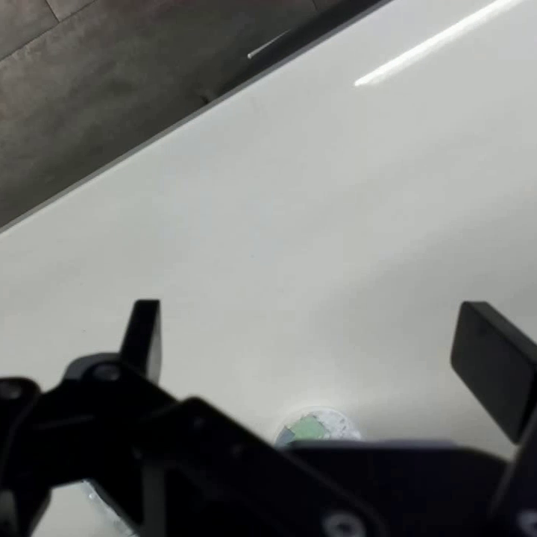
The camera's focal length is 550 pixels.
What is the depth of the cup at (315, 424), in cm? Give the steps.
True size ≈ 4.8 cm
Edges: (281, 428), (350, 421)
Apparent size = √((350 − 281)² + (428 − 421)²) = 69 px
Depth = focal length × true size / apparent size = 550 × 4.8 / 69 = 38.3 cm
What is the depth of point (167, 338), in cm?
35.5
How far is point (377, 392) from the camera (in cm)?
37.5
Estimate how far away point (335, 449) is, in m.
0.095
